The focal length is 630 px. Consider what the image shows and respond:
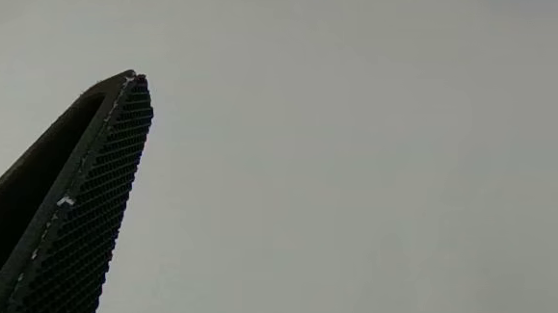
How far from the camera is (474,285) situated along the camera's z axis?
0.254m

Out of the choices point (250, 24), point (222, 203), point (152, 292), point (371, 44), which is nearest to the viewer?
point (152, 292)

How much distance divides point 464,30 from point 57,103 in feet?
0.838

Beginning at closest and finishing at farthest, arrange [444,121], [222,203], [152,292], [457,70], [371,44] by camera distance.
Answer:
1. [152,292]
2. [222,203]
3. [444,121]
4. [457,70]
5. [371,44]

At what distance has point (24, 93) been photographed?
385 millimetres

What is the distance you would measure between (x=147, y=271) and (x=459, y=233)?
0.136 meters

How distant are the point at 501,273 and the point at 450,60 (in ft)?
0.522

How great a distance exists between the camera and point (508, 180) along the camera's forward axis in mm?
296

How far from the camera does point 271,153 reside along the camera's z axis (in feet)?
1.071

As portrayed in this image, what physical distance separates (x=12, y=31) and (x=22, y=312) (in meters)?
0.409

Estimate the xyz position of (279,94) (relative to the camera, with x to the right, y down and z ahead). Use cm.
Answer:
(0.1, -3.6, 36.3)

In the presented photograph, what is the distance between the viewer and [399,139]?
1.067 feet

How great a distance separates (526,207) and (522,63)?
0.397ft

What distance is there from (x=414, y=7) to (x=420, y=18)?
16 mm

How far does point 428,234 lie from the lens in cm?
27.6

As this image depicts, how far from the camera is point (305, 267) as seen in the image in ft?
0.888

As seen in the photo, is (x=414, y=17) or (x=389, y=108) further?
(x=414, y=17)

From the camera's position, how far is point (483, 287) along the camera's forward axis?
0.832ft

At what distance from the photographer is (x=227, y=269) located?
0.274 metres

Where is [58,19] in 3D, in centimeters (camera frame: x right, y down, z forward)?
(-15.4, -9.7, 45.1)

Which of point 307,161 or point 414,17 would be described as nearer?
point 307,161

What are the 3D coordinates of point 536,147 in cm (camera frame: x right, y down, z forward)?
(13.2, -0.4, 31.1)

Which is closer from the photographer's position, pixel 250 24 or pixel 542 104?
pixel 542 104
